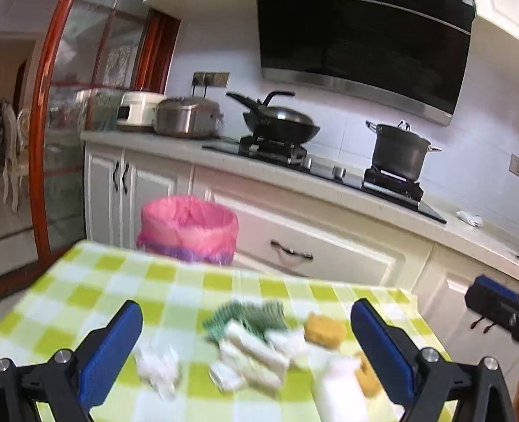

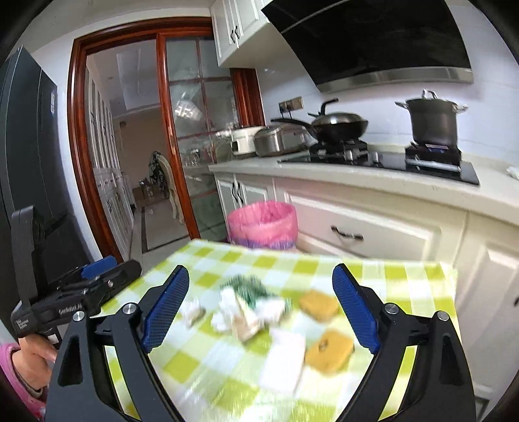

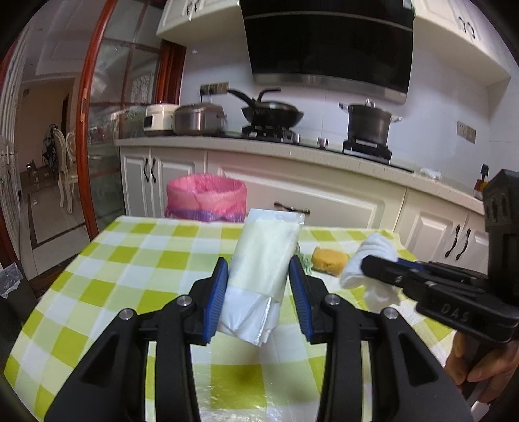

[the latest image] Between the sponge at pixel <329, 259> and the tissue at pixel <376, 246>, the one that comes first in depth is the tissue.
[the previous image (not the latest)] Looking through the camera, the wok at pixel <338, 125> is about 70 centimetres away.
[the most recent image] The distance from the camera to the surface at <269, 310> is 10 centimetres.
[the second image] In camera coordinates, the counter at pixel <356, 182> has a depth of 49 centimetres.
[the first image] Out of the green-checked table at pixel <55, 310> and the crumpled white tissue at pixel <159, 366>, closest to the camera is the crumpled white tissue.
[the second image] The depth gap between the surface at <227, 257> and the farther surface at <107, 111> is 173 centimetres.
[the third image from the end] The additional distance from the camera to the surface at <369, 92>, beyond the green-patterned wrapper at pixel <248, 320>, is 62 centimetres.
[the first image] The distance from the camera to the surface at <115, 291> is 37 centimetres.
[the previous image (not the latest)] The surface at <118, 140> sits 409 centimetres from the camera.
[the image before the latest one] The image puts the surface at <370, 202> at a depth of 50 centimetres.
